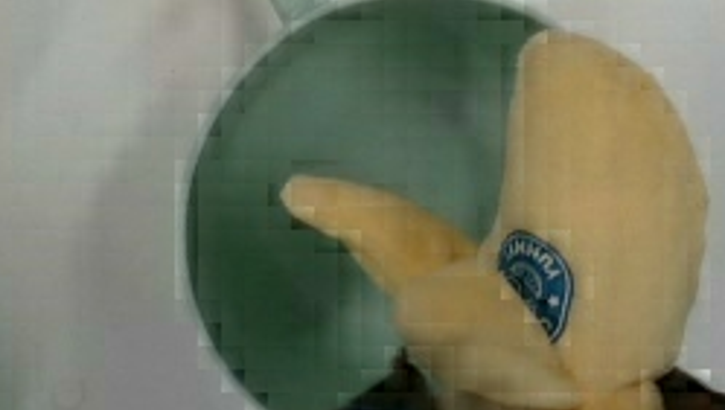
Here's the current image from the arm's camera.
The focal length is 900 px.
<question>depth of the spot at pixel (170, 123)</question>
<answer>31.1cm</answer>
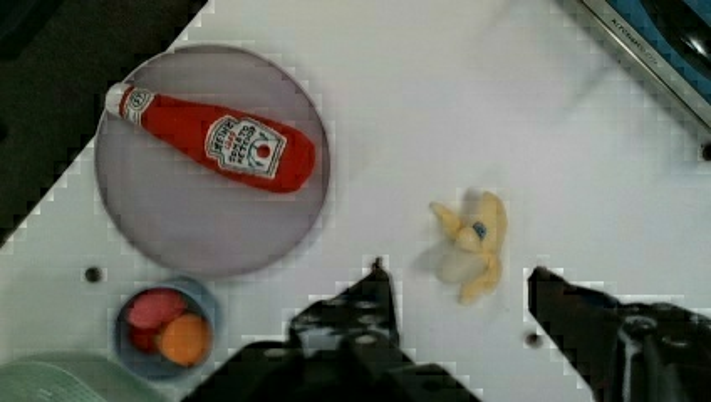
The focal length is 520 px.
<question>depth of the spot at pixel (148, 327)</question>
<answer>52.6cm</answer>
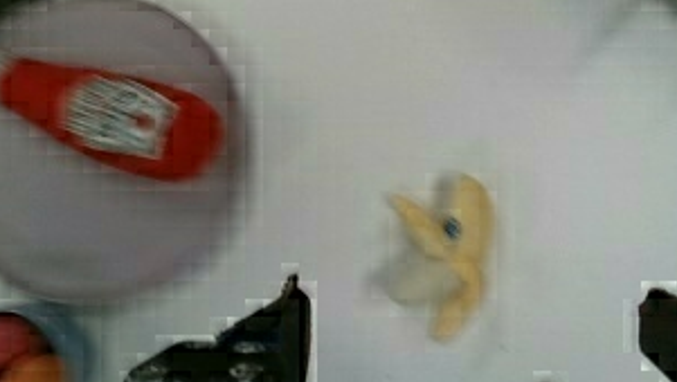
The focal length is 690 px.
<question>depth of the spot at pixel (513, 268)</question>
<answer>54.9cm</answer>
